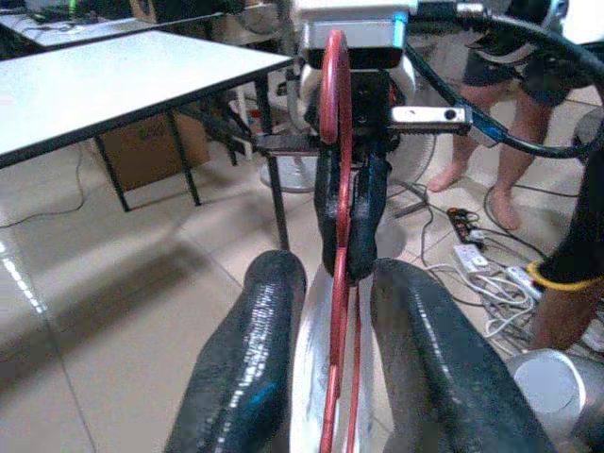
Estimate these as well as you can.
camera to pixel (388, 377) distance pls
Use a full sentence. Relative to the camera, pixel (388, 377) sits at a depth of 7.7 cm.
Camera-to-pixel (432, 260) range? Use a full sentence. From the lens, pixel (432, 260) is about 132.0 cm away.
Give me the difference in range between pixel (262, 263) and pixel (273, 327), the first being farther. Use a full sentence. The depth of pixel (262, 263) exceeds that of pixel (273, 327) by 2.2 cm.
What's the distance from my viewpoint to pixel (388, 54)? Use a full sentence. The distance between the lens and pixel (388, 54) is 14.2 cm.
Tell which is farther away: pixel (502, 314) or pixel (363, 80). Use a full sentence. Of pixel (502, 314) and pixel (363, 80), the camera is farther from pixel (502, 314).
